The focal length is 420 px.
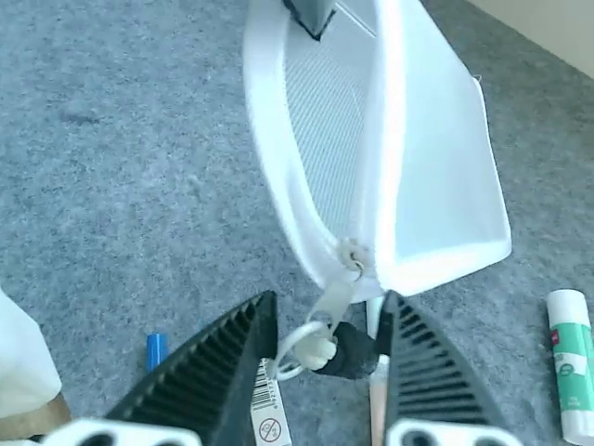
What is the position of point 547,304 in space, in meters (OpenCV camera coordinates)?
(0.151, 0.051, 0.265)

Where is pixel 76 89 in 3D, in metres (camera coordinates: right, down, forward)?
(-0.187, -0.108, 0.340)

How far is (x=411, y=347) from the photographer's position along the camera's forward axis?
100 millimetres

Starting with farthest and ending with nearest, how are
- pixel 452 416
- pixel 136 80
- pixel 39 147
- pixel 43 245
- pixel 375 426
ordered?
pixel 136 80
pixel 39 147
pixel 43 245
pixel 375 426
pixel 452 416

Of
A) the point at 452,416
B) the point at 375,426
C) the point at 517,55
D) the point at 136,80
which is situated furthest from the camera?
the point at 517,55

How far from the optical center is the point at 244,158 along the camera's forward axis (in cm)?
31.3

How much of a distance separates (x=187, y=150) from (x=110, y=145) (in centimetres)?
5.5

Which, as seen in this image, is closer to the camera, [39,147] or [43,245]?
[43,245]

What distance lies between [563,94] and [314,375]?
1.209 feet

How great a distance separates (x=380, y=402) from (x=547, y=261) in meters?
0.159

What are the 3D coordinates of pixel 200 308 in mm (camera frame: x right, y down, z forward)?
(-62, 49, 240)

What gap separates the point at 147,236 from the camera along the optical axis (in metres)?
0.265

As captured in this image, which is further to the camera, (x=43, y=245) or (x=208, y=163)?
(x=208, y=163)

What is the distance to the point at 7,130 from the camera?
306mm

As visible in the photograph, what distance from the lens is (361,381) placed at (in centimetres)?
22.5

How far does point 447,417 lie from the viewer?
0.080 meters

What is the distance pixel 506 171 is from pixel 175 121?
0.867ft

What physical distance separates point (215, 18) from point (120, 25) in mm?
92

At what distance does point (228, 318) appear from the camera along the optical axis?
111 millimetres

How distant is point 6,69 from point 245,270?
28.1 centimetres

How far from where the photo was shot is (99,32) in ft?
1.290

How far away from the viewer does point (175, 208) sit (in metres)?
0.280

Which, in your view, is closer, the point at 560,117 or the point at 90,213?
the point at 90,213
